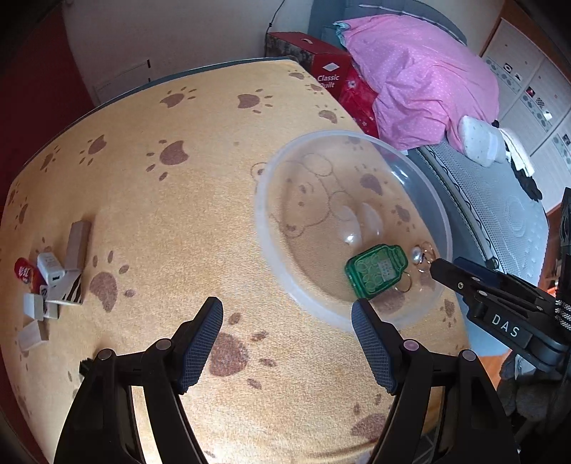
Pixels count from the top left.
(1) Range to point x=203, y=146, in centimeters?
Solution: 24.2 centimeters
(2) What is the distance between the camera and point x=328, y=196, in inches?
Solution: 9.4 inches
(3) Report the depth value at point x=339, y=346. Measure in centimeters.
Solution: 18.6 centimeters
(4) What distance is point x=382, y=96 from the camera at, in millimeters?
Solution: 863 millimeters
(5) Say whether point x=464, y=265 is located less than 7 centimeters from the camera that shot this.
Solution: No
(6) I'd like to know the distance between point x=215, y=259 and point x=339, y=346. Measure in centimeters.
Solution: 14.3 centimeters
